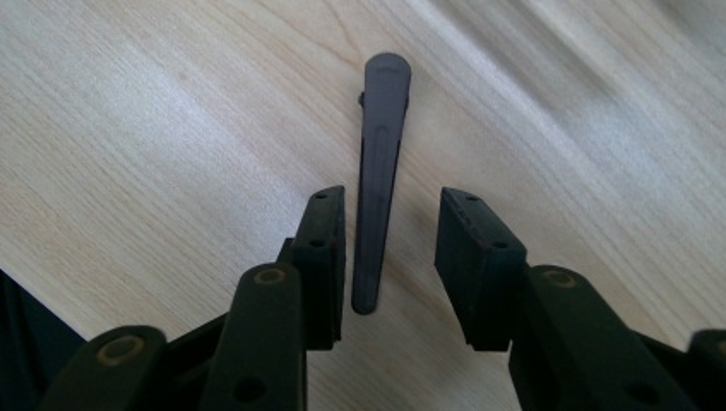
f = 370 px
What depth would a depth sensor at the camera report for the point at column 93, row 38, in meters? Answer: Approx. 0.115 metres
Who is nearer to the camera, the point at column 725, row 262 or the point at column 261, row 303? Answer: The point at column 261, row 303
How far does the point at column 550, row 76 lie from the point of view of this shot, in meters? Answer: Approx. 0.108 metres
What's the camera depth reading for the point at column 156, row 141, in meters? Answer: Approx. 0.118 metres
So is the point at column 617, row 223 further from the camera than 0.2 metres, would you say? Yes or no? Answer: No
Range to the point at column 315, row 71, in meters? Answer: Approx. 0.112 metres
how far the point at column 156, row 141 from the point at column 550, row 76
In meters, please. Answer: Approx. 0.122 metres
